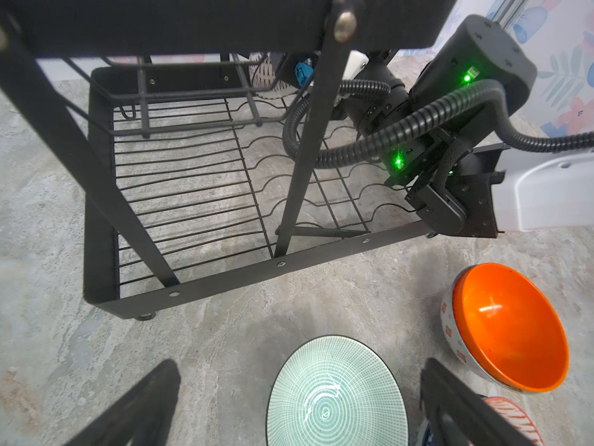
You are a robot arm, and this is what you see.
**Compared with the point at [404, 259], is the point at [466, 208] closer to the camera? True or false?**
true

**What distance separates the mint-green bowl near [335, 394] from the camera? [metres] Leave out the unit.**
0.233

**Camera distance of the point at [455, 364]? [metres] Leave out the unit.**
0.280

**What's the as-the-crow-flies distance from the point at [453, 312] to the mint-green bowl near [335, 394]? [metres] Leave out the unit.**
0.141

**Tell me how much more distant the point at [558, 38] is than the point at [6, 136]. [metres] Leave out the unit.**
0.219

